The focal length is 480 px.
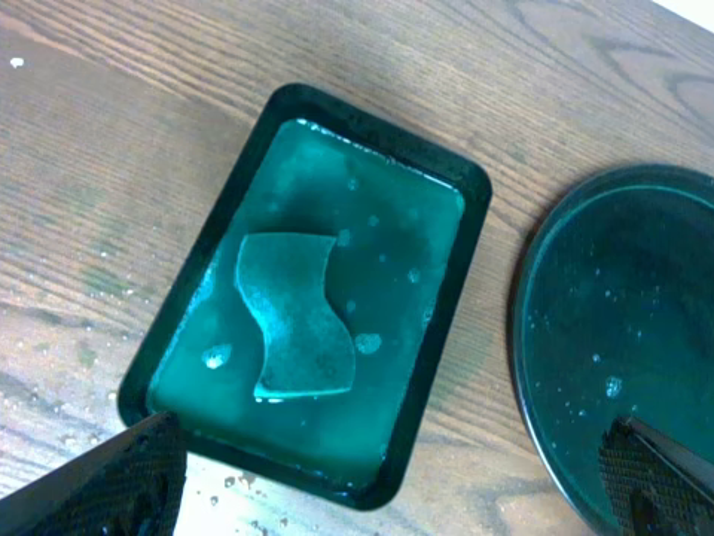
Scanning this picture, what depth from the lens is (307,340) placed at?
0.333 m

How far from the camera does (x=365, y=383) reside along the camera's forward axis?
363mm

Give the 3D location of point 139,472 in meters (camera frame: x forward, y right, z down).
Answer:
(0.081, -0.036, 0.034)

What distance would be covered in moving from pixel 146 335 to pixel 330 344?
121 mm

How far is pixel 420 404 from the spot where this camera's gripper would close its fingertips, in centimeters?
25.8

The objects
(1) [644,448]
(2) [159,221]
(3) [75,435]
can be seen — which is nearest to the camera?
(1) [644,448]

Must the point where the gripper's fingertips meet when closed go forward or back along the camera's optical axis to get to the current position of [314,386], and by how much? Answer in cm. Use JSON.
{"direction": "forward", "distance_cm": 23.2}

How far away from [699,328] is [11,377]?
55.3 centimetres

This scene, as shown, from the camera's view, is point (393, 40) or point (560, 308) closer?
point (560, 308)

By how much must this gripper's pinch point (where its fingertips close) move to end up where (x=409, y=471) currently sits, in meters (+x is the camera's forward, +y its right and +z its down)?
(0.260, 0.033, 0.117)

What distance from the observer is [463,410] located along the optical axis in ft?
1.226

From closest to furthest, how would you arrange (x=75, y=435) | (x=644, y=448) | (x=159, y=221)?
1. (x=644, y=448)
2. (x=75, y=435)
3. (x=159, y=221)

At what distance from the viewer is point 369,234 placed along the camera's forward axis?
0.392 meters

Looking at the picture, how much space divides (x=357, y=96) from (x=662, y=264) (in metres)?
0.324

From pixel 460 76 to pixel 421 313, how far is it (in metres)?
0.231

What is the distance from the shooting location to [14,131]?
1.198 feet

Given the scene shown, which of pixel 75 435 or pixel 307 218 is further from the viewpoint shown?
pixel 307 218

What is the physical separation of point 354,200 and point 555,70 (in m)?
0.260

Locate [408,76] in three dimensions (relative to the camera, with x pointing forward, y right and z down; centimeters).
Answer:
(43.9, 4.7, -17.5)

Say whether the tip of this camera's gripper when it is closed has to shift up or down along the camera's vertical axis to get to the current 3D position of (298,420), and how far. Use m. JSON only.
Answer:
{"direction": "down", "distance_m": 0.075}

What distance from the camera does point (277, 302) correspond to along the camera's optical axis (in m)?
0.343

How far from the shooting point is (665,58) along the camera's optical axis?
506 mm

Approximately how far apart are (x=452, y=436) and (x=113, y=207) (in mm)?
305

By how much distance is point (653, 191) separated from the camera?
0.452 metres

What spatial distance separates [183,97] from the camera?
0.395 metres

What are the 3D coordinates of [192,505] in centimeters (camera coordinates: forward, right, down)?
(32.7, -10.8, 15.7)

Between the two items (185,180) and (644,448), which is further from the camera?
(185,180)
